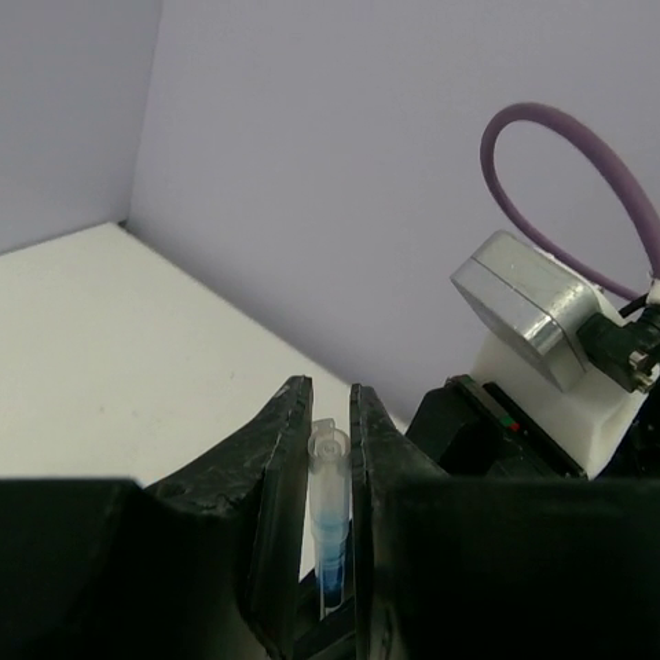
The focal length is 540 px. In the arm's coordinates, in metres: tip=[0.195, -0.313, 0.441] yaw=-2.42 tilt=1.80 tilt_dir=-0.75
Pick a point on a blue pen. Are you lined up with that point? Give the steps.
Blue pen: at (329, 530)
Spot straight below the gripper: below the picture
Gap right in the picture ≈ 0.013 m
Gap up in the picture ≈ -0.020 m (measured in the arm's xy plane; from this camera angle, the point appears above the landing spot)
Picture right, in the arm's axes = (cos(yaw), sin(yaw)) = (cos(-2.42), sin(-2.42)) = (-0.751, -0.661)
Picture up, in the arm's axes = (-sin(yaw), cos(yaw)) = (0.661, -0.751)
Move = gap right × picture right + gap up × picture up = 0.013 × (-0.751, -0.661) + (-0.020) × (0.661, -0.751) = (-0.023, 0.006) m
New position = tip + move = (0.195, -0.313) + (-0.023, 0.006) = (0.172, -0.307) m
Length of the move = √((-0.023)² + 0.006²) = 0.024 m
Lined up (within 0.02 m)? 0.024 ≥ 0.02, so no
